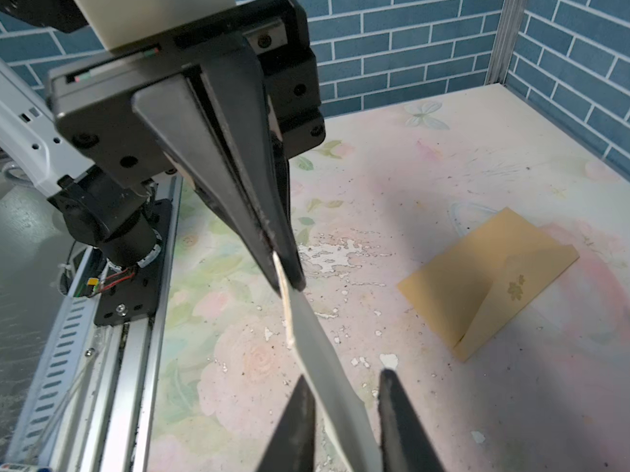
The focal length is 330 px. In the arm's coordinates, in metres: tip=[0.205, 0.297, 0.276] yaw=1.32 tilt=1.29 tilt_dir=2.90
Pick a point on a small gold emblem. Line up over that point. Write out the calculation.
Small gold emblem: at (515, 289)
Where the gripper would land: (340, 395)
Gap right in the picture ≈ 0.207 m
Gap up in the picture ≈ 0.189 m
Picture right, in the arm's axes = (cos(yaw), sin(yaw)) = (cos(1.32), sin(1.32)) = (0.248, 0.969)
Picture up, in the arm's axes = (-sin(yaw), cos(yaw)) = (-0.969, 0.248)
Move = gap right × picture right + gap up × picture up = 0.207 × (0.248, 0.969) + 0.189 × (-0.969, 0.248) = (-0.132, 0.247) m
New position = tip + move = (0.205, 0.297) + (-0.132, 0.247) = (0.073, 0.544) m
Length of the move = √((-0.132)² + 0.247²) = 0.280 m
Lined up before the move (within 0.02 m)? 0.280 ≥ 0.02, so no
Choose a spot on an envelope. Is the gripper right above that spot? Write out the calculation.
Envelope: at (463, 294)
Where the gripper would land: (340, 395)
Gap right in the picture ≈ 0.143 m
Gap up in the picture ≈ 0.186 m
Picture right, in the arm's axes = (cos(yaw), sin(yaw)) = (cos(1.32), sin(1.32)) = (0.248, 0.969)
Picture up, in the arm's axes = (-sin(yaw), cos(yaw)) = (-0.969, 0.248)
Move = gap right × picture right + gap up × picture up = 0.143 × (0.248, 0.969) + 0.186 × (-0.969, 0.248) = (-0.145, 0.185) m
New position = tip + move = (0.205, 0.297) + (-0.145, 0.185) = (0.060, 0.482) m
Length of the move = √((-0.145)² + 0.185²) = 0.235 m
Lined up (within 0.02 m)? 0.235 ≥ 0.02, so no
